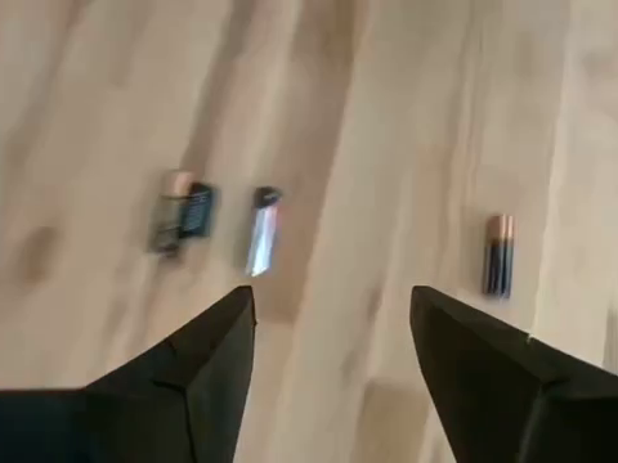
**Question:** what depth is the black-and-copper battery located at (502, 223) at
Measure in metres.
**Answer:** ~0.250 m

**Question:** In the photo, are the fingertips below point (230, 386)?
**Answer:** No

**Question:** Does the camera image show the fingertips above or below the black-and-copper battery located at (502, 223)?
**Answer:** Below

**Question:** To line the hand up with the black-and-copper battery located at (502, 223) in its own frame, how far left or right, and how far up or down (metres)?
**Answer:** Right: 0.110 m / down: 0.027 m

